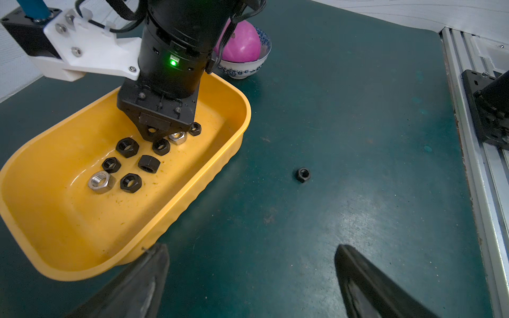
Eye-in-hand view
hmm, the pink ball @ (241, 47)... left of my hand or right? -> left
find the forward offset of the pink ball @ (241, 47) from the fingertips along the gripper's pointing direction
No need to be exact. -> 26cm
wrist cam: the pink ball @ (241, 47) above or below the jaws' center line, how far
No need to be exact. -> 10cm up
